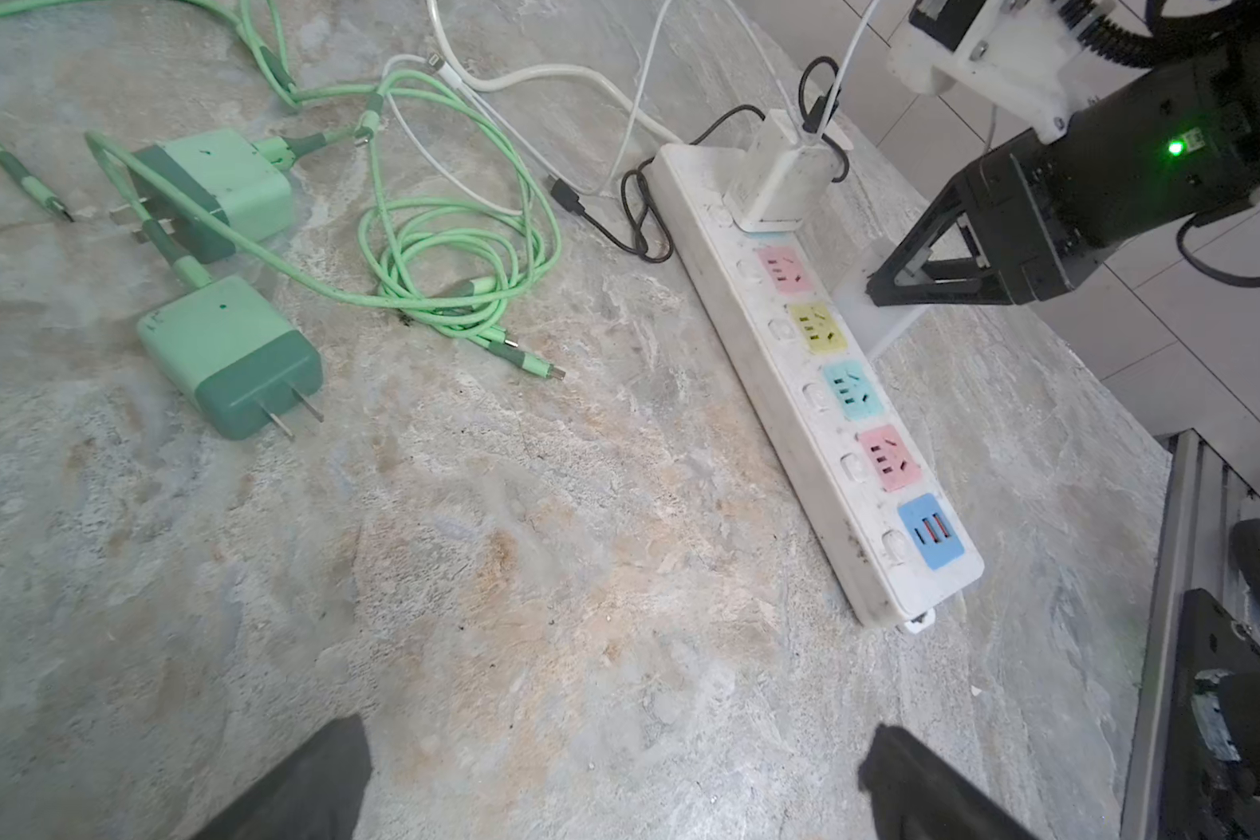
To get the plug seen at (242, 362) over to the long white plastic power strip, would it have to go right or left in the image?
right

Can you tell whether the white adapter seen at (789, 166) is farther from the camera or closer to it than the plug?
farther

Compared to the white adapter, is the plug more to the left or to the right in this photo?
left

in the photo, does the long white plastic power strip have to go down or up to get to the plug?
up

